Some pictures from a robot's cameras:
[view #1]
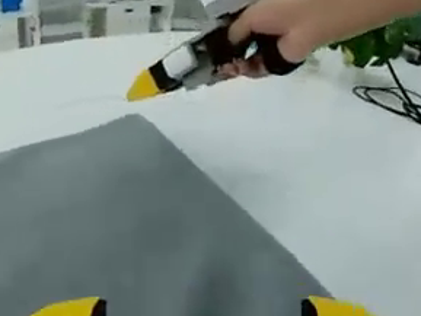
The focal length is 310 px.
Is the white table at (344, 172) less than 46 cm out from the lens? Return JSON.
{"value": true}
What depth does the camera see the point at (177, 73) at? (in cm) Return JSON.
{"value_cm": 29.7}
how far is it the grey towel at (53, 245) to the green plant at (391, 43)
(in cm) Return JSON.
{"value_cm": 78.8}
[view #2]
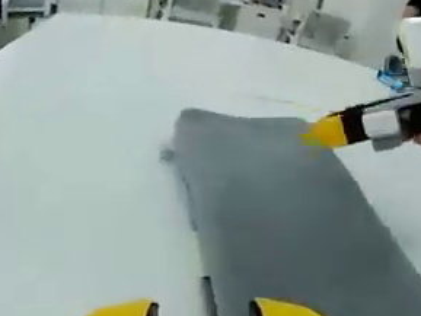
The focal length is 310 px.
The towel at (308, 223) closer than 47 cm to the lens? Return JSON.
{"value": true}
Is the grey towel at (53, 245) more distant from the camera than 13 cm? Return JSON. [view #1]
{"value": true}
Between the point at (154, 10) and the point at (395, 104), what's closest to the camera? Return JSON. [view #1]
{"value": "point at (395, 104)"}
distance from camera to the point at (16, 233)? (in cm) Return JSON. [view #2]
{"value_cm": 18.4}
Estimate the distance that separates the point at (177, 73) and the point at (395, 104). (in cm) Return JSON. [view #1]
{"value_cm": 60.8}
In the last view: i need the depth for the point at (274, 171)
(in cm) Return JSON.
{"value_cm": 32.0}
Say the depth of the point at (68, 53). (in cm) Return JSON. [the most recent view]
{"value_cm": 51.9}
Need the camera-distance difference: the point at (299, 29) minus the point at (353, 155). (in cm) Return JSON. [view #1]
{"value_cm": -18.0}
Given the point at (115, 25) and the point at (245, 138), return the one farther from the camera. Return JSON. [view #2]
{"value": "point at (115, 25)"}
